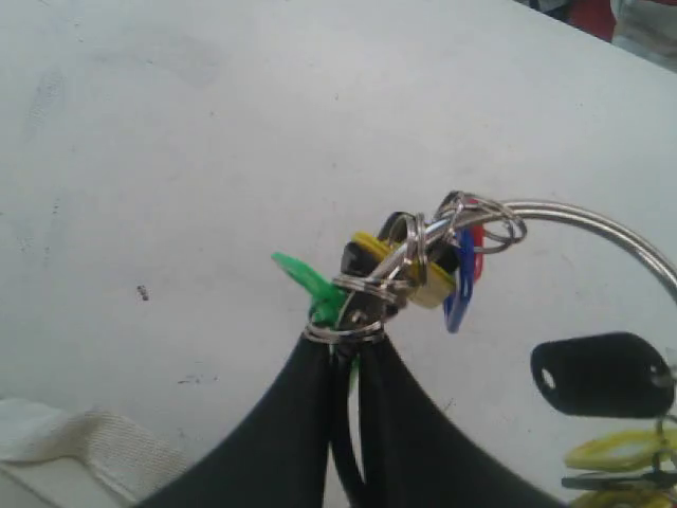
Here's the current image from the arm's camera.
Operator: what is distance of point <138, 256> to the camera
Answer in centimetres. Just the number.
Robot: 22.9
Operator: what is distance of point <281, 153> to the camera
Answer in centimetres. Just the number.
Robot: 27.6
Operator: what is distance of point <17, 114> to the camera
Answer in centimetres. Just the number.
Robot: 25.2
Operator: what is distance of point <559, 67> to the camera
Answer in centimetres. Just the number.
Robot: 35.7
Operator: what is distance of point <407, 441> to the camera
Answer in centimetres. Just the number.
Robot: 7.4
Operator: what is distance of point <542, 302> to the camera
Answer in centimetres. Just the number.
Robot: 28.3
